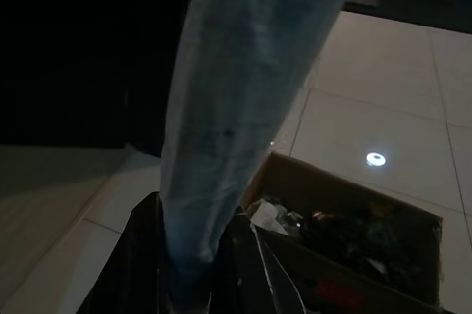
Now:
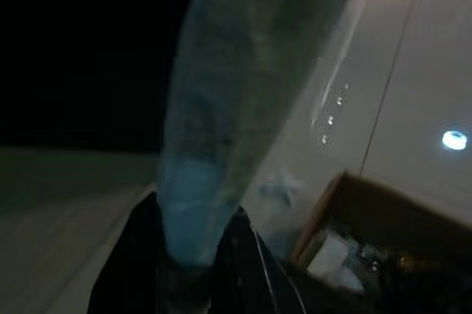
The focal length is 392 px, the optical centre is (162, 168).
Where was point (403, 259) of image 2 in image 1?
[317, 214]
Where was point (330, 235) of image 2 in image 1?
[263, 203]
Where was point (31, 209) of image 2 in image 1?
[10, 189]
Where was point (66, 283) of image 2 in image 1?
[46, 247]
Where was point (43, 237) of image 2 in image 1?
[23, 212]
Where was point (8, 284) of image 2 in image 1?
out of view
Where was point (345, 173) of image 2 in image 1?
[273, 151]
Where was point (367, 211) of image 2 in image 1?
[290, 182]
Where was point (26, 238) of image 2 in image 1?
[8, 213]
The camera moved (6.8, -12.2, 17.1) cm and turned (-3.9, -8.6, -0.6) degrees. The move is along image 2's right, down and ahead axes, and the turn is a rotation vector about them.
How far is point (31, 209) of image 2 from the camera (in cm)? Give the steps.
Same point in image 1: (10, 189)
Lens distortion: small
Without the rotation = (10, 189) rotated by (3.9, 8.6, 0.6) degrees = (75, 161)
Shift in y = 161 − 209 = -48 px
Pixels from centre = 161 − 168 = -7 px
Depth = (focal length × move down − pixels from centre × move ahead) / shift = (392 × (-12.2) − (-7) × 17.1) / (-48) = (-4782.4 − (-119.7)) / (-48) = -4662.7 / (-48) = 97.1 cm
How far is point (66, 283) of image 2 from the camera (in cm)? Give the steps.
Same point in image 1: (46, 247)
Lens distortion: small
Without the rotation = (46, 247) rotated by (3.9, 8.6, 0.6) degrees = (108, 217)
Shift in y = 217 − 283 = -66 px
Pixels from centre = 217 − 168 = 49 px
Depth = (focal length × move down − pixels from centre × move ahead) / shift = (392 × (-12.2) − 49 × 17.1) / (-66) = (-4782.4 − 837.9) / (-66) = -5620.3 / (-66) = 85.2 cm
